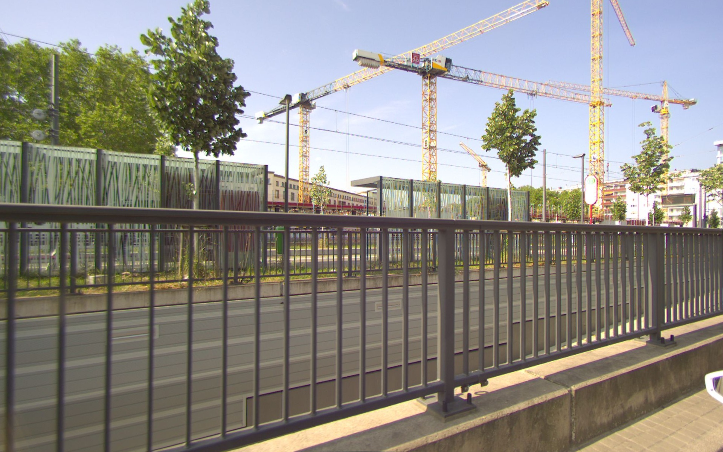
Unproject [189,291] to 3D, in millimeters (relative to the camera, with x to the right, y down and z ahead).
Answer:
(-3093, 1066, 6551)

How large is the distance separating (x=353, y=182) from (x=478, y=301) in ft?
18.9

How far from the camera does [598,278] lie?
2.88 metres

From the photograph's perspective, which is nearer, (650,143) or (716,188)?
(650,143)

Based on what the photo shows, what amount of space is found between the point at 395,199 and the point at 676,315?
879 centimetres

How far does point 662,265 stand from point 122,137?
1607 inches

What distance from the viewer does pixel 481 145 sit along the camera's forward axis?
12.9 meters

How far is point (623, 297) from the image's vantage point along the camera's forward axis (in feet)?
10.0

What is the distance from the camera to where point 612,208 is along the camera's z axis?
46.7 metres

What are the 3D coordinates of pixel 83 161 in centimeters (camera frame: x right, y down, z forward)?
(-593, -137, 782)

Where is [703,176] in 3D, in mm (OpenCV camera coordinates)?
(21327, -3182, 23293)

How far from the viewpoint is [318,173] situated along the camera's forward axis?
26.1 metres

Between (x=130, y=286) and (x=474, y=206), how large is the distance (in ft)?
36.4

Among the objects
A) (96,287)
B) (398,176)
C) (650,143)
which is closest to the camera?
(96,287)

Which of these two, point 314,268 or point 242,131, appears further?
point 242,131

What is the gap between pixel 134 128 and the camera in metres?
31.8

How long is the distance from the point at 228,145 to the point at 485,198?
943 cm

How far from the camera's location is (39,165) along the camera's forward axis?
7358mm

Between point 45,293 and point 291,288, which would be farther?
point 291,288

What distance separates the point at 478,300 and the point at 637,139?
13.7 m

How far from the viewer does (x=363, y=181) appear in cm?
1327

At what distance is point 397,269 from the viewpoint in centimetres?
1023

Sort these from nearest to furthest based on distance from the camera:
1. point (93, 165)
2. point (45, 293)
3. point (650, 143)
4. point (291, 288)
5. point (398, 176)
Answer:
point (45, 293) → point (291, 288) → point (93, 165) → point (398, 176) → point (650, 143)
